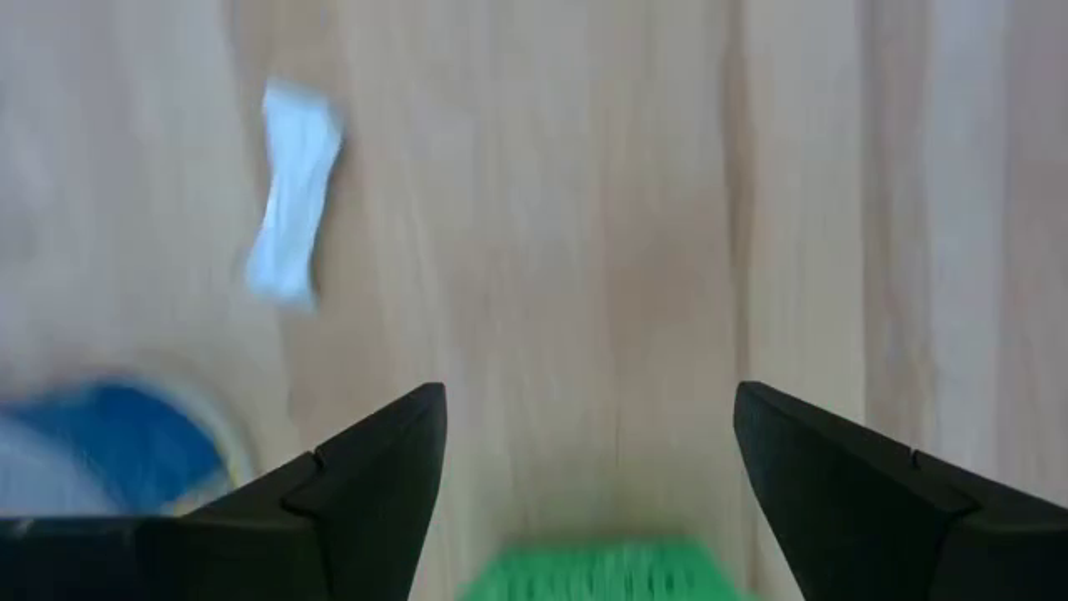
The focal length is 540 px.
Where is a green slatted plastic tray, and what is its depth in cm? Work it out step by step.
Pixel: (631, 570)
Endpoints: (486, 570), (720, 570)
Apparent span = 720 - 486 = 234 px
Actual span ≈ 8.9 cm
Depth = focal length · actual span / apparent span = 540 · 8.9 / 234 = 20.5 cm
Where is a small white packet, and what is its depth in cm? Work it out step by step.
Pixel: (302, 122)
Endpoints: (284, 304), (305, 89)
Apparent span = √((305 - 284)² + (304 - 89)²) = 216 px
Actual span ≈ 8.5 cm
Depth = focal length · actual span / apparent span = 540 · 8.5 / 216 = 21.2 cm
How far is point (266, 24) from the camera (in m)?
0.204
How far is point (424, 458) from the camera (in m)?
0.090
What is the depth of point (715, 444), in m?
0.209
